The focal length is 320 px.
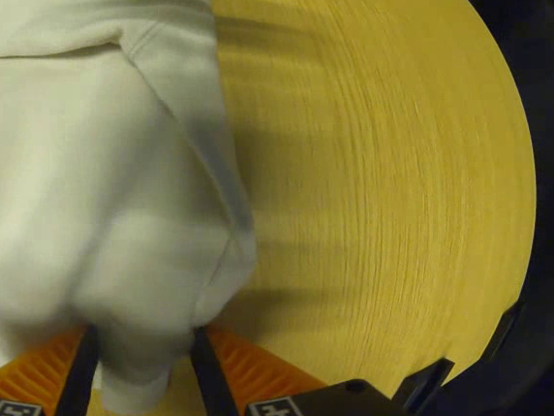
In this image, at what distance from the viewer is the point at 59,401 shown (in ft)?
0.192

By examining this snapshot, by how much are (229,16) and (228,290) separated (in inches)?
6.03

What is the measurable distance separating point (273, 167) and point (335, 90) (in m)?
0.063

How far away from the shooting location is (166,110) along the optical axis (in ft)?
0.371

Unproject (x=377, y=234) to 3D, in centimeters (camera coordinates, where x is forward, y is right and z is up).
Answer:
(16.6, 5.7, -1.6)

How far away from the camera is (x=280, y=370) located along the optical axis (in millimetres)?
102

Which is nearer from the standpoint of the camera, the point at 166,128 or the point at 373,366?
the point at 166,128

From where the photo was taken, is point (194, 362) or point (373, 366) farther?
point (373, 366)

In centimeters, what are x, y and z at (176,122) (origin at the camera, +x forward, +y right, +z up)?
(11.4, -3.8, 3.9)

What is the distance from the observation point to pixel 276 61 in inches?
5.68

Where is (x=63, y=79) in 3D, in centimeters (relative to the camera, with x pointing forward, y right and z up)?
(10.0, -8.7, 6.6)

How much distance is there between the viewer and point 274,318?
14.5 centimetres

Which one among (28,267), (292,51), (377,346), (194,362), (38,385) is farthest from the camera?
(377,346)

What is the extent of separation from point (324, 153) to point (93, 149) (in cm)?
10.8

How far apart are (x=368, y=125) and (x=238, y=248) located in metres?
0.104

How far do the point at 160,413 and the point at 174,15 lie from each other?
22.6cm

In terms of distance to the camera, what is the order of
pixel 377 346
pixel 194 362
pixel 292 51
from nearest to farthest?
pixel 194 362
pixel 292 51
pixel 377 346

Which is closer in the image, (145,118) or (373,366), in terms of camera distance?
(145,118)

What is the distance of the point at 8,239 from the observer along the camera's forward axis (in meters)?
0.092

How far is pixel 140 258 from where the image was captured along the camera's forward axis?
0.376ft

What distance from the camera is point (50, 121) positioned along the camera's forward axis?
0.324ft

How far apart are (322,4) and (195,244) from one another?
18.0cm

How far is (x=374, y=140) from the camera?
16.6cm
